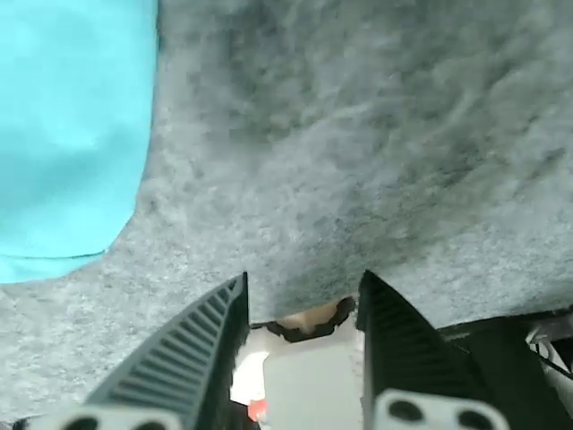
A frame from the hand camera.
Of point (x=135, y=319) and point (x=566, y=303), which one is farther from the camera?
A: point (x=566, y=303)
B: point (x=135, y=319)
A
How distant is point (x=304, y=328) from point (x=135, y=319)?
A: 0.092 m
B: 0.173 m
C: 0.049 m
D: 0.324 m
A
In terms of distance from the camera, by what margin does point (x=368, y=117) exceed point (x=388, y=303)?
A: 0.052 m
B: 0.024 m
B
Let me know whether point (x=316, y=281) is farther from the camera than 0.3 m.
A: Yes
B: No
B
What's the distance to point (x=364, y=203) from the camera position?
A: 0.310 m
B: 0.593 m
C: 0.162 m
C
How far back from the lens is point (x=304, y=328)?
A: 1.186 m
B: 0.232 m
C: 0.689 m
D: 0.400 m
B
